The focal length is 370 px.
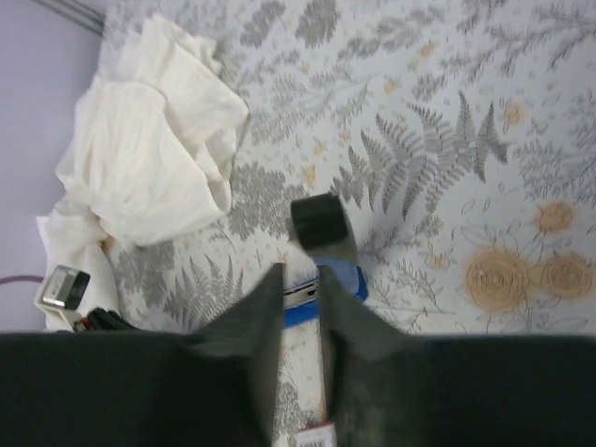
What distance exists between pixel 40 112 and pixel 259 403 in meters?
0.85

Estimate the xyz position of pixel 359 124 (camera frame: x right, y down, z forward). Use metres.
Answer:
(0.057, -0.092, 0.345)

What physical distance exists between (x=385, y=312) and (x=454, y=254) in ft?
0.24

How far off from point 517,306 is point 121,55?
703 millimetres

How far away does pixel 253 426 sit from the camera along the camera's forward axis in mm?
67

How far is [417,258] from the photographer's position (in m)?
0.29

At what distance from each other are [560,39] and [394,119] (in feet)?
0.41

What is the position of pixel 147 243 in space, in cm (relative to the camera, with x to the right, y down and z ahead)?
(-19.7, 2.6, 48.3)

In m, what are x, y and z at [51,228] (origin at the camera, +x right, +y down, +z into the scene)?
(-0.398, 0.008, 0.594)

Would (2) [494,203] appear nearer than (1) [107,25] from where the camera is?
Yes

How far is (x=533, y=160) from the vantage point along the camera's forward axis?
0.833 ft

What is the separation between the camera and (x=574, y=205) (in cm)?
23.5

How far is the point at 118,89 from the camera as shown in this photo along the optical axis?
56.7 centimetres

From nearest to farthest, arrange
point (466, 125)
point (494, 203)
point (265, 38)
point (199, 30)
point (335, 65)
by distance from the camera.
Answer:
point (494, 203) < point (466, 125) < point (335, 65) < point (265, 38) < point (199, 30)

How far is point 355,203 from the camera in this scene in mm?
336

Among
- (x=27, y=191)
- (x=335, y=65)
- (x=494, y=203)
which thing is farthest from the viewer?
(x=27, y=191)

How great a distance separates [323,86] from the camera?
14.90 inches

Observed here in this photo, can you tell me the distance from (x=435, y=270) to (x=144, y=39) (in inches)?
21.25

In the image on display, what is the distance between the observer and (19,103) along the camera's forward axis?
0.68 metres

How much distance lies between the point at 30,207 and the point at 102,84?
294 millimetres

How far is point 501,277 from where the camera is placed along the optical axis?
25.6 centimetres

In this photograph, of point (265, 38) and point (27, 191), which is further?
point (27, 191)

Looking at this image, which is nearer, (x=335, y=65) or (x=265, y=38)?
(x=335, y=65)
